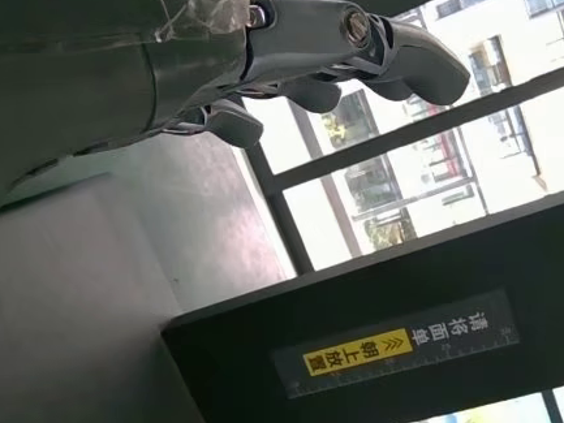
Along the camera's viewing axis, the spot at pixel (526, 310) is 430 mm out.
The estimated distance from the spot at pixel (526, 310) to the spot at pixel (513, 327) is 18 mm.
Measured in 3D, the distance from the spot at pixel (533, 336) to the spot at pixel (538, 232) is 87 mm.
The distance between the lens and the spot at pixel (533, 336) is 433 mm.
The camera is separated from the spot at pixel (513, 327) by 436 mm.
